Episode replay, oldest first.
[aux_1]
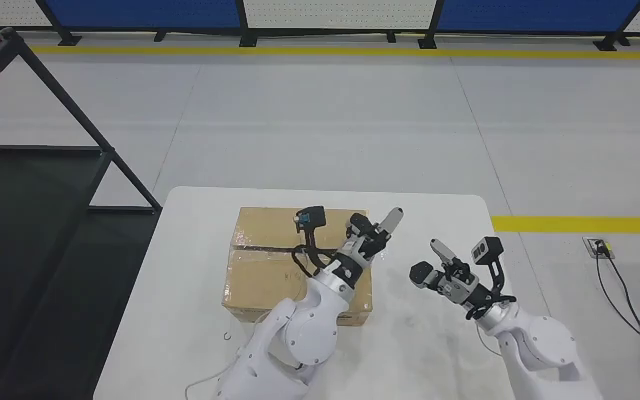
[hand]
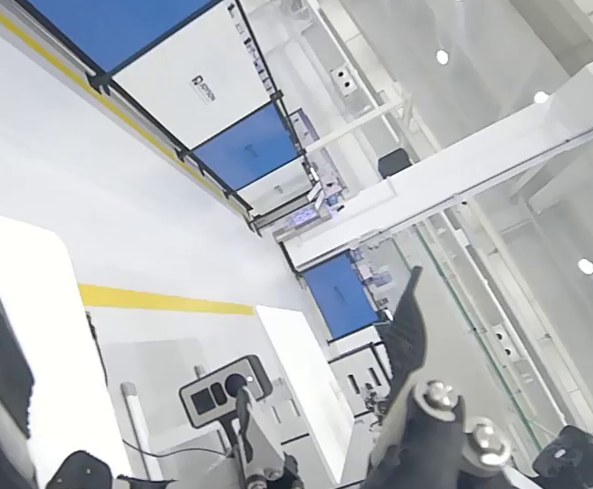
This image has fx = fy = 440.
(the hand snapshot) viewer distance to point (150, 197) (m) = 2.92
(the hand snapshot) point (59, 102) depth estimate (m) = 2.21
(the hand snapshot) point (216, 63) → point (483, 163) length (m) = 3.05
